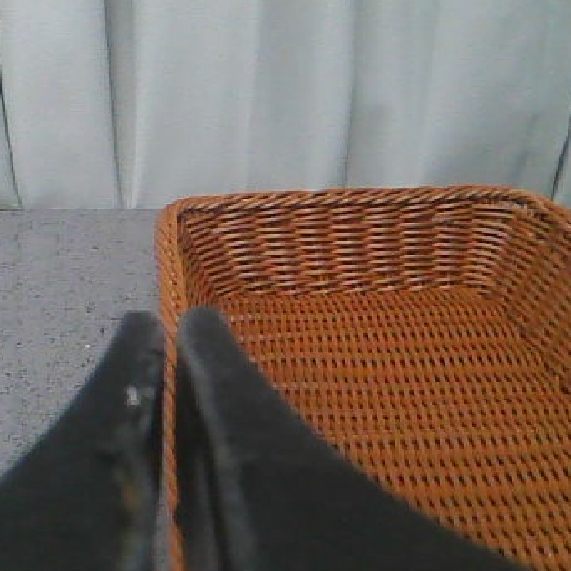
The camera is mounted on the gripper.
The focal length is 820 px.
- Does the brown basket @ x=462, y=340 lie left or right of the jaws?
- Right
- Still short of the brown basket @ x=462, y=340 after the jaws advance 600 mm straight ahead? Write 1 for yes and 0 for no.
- 0
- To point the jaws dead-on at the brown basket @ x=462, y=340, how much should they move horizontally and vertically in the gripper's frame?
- Right: 170 mm, down: 177 mm
